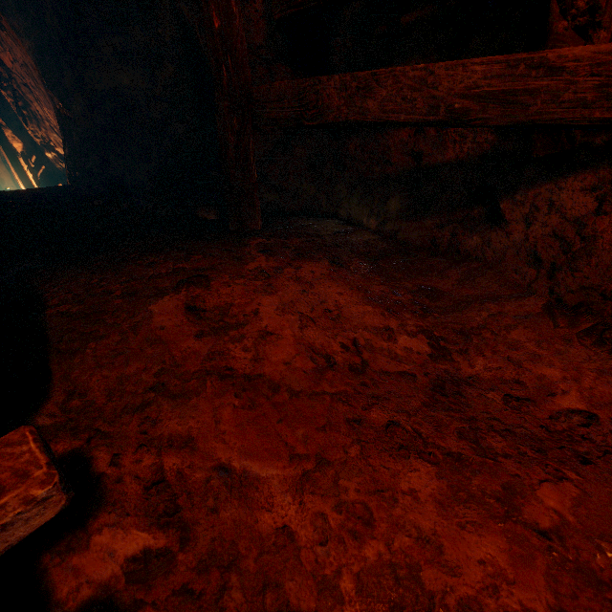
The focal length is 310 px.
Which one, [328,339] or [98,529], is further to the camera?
[328,339]

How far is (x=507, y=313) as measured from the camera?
4.69ft

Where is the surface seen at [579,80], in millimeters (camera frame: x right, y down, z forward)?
(971, -798, 1085)

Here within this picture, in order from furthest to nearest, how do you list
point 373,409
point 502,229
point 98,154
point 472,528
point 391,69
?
point 98,154 → point 502,229 → point 391,69 → point 373,409 → point 472,528

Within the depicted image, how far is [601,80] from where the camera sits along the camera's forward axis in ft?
3.45

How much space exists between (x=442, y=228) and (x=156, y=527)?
79.6 inches

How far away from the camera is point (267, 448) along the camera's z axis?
3.19 feet

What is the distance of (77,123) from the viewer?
427cm

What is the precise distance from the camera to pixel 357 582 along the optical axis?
697 millimetres

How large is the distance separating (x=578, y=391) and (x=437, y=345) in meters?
0.50

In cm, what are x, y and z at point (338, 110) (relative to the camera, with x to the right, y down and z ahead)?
(18, -109, 171)

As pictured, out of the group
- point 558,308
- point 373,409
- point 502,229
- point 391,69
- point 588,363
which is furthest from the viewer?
point 502,229

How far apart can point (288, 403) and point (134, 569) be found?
22.6 inches

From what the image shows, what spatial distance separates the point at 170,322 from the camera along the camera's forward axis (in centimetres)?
142

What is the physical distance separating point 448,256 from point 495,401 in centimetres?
102

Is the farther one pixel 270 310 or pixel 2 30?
pixel 2 30

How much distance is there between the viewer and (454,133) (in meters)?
1.78

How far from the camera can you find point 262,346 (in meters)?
1.30

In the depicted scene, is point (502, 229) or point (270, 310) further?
point (502, 229)

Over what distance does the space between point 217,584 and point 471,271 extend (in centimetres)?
173

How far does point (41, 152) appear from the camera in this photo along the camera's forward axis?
714 cm

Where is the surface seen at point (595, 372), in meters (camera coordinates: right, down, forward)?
(1.04, 0.24, 1.10)

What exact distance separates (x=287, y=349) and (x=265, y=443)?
0.38m
